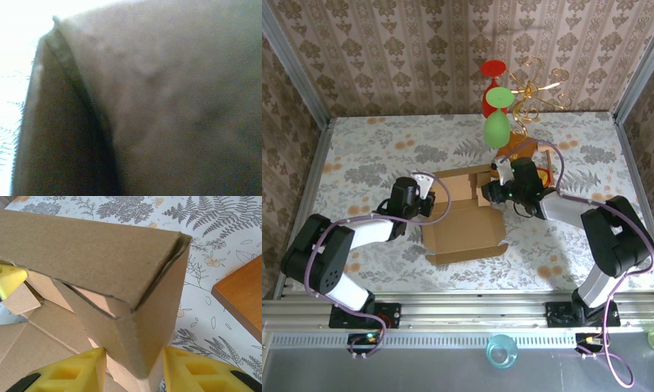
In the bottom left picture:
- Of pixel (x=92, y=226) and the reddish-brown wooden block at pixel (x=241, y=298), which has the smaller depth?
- The nearer one is pixel (x=92, y=226).
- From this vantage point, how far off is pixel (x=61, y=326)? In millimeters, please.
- Somewhere near 209 millimeters.
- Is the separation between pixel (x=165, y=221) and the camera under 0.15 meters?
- nope
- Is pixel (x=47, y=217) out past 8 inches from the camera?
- nope
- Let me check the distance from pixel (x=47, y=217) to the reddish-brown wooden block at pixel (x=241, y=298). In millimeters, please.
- I get 172 millimeters.
